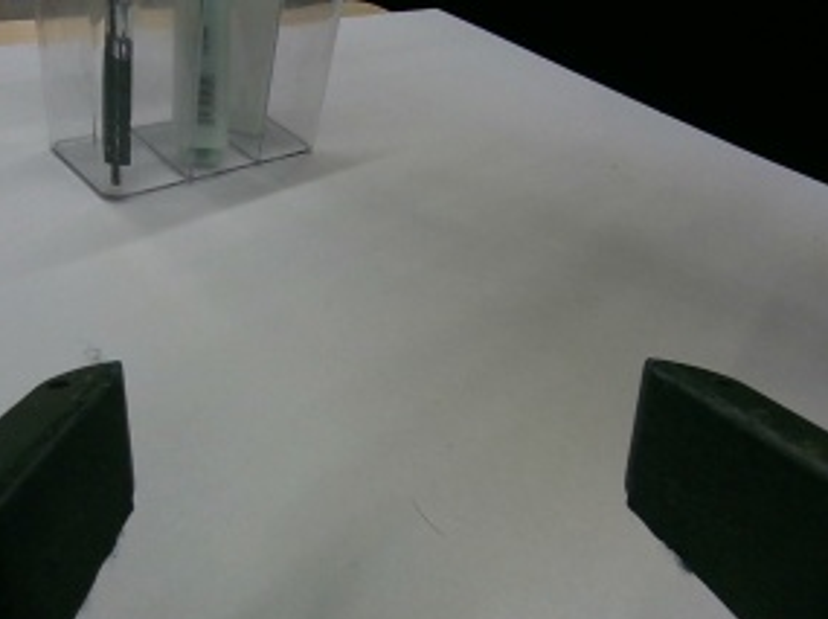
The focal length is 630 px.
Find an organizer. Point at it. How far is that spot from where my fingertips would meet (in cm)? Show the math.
Where the fingertips would meet: pixel (388, 385), depth ≈ 11.2 cm
Organizer: pixel (184, 79), depth ≈ 26.1 cm
Forward = object depth - fingertip depth = 26.1 - 11.2 = 14.9 cm
Right of the fingertips ≈ -7.1 cm
Down from the fingertips ≈ -11.8 cm
Distance = √(forward² + right² + down²) = √(14.9² + (-7.1)² + (-11.8)²) = 20.3 cm
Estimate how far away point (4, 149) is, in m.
0.29
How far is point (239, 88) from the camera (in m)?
0.28
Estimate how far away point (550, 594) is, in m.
0.18
